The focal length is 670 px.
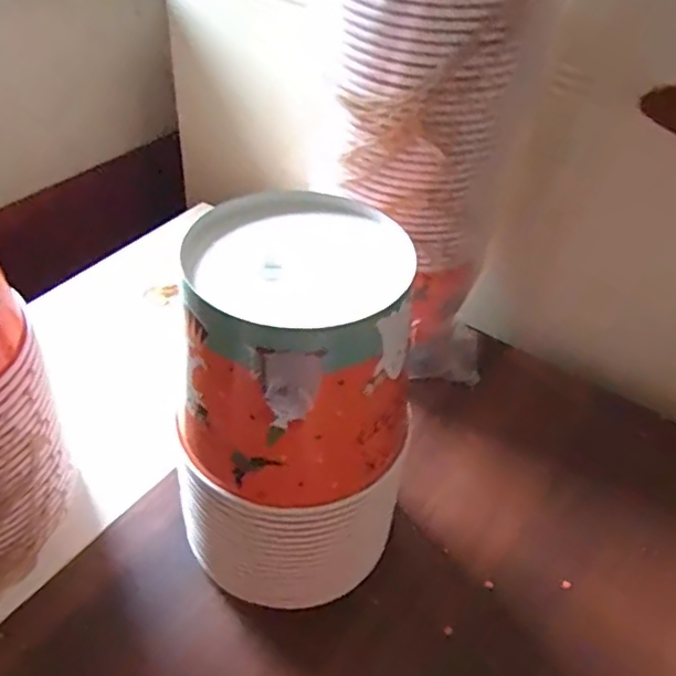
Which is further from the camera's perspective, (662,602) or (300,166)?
(300,166)

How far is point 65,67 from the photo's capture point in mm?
936

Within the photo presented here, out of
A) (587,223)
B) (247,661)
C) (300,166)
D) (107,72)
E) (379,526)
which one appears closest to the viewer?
(247,661)

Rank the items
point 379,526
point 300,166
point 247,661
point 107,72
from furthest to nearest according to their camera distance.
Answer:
1. point 300,166
2. point 107,72
3. point 379,526
4. point 247,661

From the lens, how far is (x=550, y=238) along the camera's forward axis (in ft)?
2.88

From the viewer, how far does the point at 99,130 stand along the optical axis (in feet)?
3.51

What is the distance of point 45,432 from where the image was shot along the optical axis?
0.47 m

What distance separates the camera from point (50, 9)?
852mm

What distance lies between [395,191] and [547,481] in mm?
283

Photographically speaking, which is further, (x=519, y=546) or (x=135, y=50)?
(x=135, y=50)

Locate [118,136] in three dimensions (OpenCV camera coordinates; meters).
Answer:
(-0.368, -0.333, 1.116)

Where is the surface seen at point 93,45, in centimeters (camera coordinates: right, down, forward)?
(-34.5, -40.6, 94.5)

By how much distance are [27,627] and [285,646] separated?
0.19m

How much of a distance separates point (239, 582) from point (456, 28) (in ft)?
1.34

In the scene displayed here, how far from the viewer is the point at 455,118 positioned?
0.51m

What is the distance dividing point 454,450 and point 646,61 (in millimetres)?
569

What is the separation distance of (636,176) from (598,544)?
492 mm

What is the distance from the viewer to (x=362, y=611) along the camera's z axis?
483mm

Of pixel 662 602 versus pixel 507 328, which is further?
pixel 507 328

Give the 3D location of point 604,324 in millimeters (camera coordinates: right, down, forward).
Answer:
(344, -14, 894)

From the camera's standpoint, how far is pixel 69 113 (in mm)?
992

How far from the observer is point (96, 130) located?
106.4 centimetres

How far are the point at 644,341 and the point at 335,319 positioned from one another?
674mm
